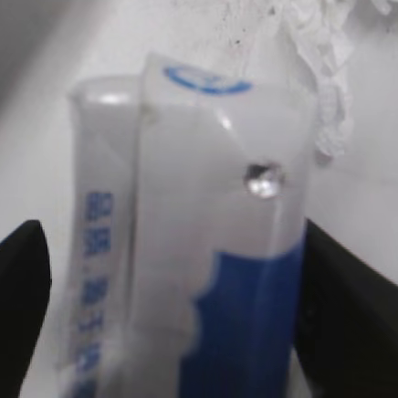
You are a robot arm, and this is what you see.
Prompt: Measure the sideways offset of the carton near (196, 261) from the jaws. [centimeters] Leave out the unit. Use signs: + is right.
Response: +0.3

